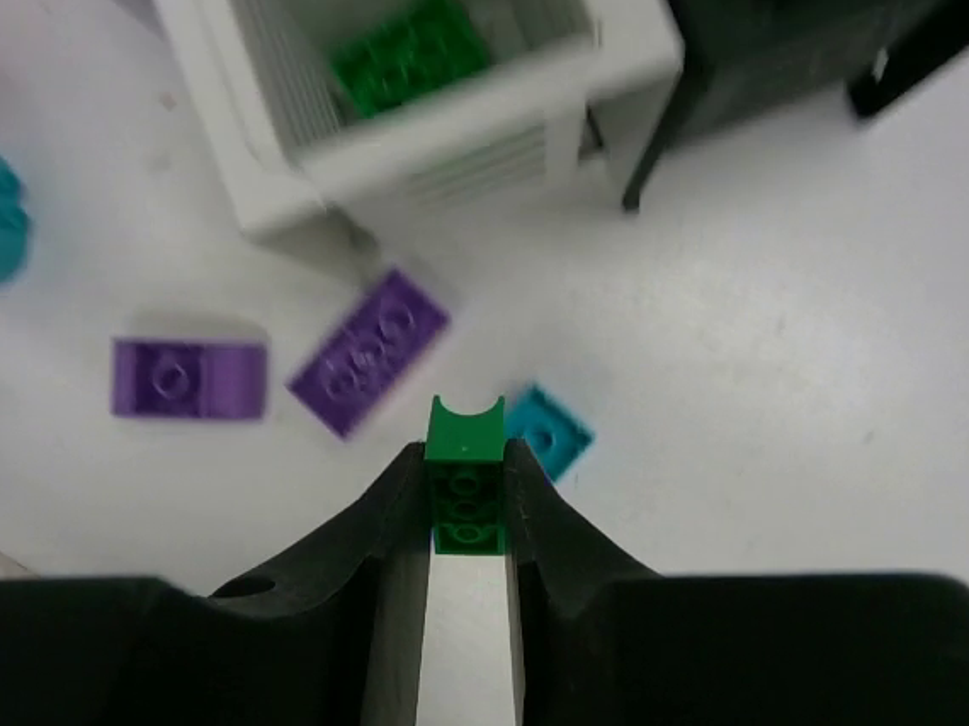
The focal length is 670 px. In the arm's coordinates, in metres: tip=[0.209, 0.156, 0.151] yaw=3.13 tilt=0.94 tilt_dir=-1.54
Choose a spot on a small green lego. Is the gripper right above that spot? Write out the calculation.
Small green lego: pixel (463, 422)
Going straight down, the gripper lands at: (469, 455)
Gap right in the image ≈ -0.001 m
Gap up in the image ≈ 0.007 m
Image right, in the arm's axes = (cos(yaw), sin(yaw)) = (cos(3.13), sin(3.13)) = (-1.000, 0.012)
Image up, in the arm's axes = (-sin(yaw), cos(yaw)) = (-0.012, -1.000)
Move = gap right · image right + gap up · image up = -0.001 · (-1.000, 0.012) + 0.007 · (-0.012, -1.000) = (0.001, -0.007) m
Goal = tip + move = (0.209, 0.156) + (0.001, -0.007) = (0.210, 0.149) m
Distance to move = √(0.001² + (-0.007)²) = 0.007 m
Lined up (within 0.02 m)? 0.007 < 0.02, so yes
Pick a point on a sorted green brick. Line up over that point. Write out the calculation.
Sorted green brick: pixel (410, 56)
Going straight down, the gripper lands at: (469, 455)
Gap right in the image ≈ -0.028 m
Gap up in the image ≈ 0.135 m
Image right, in the arm's axes = (cos(yaw), sin(yaw)) = (cos(3.13), sin(3.13)) = (-1.000, 0.012)
Image up, in the arm's axes = (-sin(yaw), cos(yaw)) = (-0.012, -1.000)
Move = gap right · image right + gap up · image up = -0.028 · (-1.000, 0.012) + 0.135 · (-0.012, -1.000) = (0.026, -0.135) m
Goal = tip + move = (0.209, 0.156) + (0.026, -0.135) = (0.235, 0.021) m
Distance to move = √(0.026² + (-0.135)²) = 0.137 m
Already lined up (within 0.02 m)? 0.137 ≥ 0.02, so no
